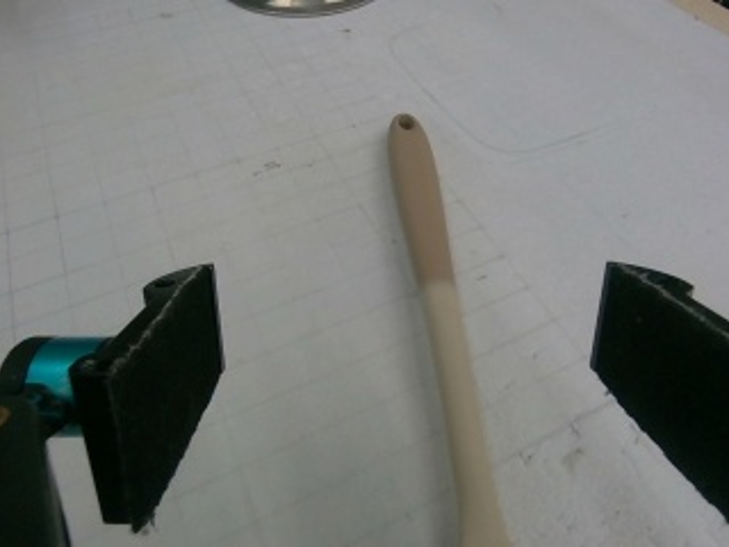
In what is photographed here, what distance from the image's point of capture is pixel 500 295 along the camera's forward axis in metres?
0.22

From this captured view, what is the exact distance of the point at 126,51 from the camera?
1.096ft

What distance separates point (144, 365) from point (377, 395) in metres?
0.13

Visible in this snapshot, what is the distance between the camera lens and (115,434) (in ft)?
0.21

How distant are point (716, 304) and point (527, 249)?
0.09m

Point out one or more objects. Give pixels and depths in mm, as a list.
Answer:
- beige spoon handle (436,297): 213 mm
- gridded counter (215,172): 266 mm

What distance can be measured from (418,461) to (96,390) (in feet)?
0.46

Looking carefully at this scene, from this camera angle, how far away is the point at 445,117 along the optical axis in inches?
11.66

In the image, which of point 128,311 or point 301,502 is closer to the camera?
point 301,502

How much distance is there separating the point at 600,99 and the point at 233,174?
22.8 centimetres

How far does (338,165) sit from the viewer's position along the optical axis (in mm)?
270

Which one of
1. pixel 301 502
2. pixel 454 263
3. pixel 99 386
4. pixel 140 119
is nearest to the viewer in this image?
pixel 99 386

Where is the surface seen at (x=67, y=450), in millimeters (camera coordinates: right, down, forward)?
(-110, 66, 181)

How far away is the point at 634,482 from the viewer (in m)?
0.18

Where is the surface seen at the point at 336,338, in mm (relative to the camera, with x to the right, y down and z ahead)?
(-12, 27, 209)

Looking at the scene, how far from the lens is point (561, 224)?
24.8 cm

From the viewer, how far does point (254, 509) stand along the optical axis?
17.0 cm

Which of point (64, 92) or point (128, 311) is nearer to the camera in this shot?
point (128, 311)
